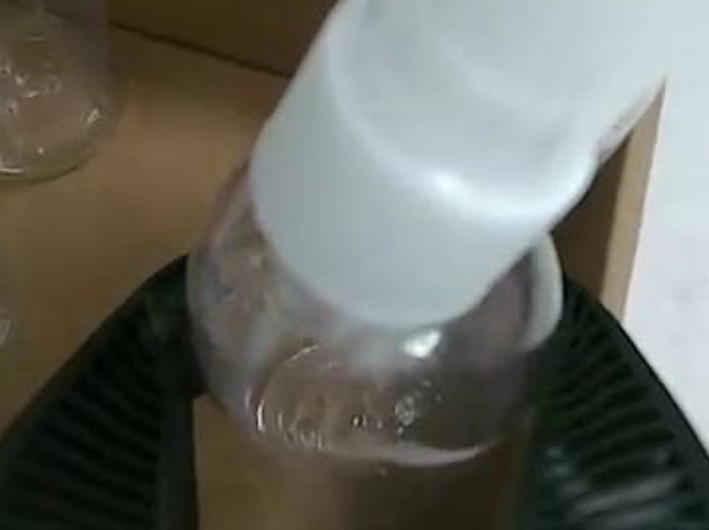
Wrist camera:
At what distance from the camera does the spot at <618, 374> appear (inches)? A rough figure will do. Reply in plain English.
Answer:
Depth: 4 inches.
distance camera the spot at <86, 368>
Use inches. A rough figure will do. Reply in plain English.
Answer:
Looks like 4 inches.
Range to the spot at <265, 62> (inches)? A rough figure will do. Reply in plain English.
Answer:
Maybe 8 inches.
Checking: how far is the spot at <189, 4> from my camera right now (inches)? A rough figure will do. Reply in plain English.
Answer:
The spot at <189, 4> sits about 7 inches away.
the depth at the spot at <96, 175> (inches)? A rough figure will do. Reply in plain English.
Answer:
Roughly 8 inches from the viewpoint.
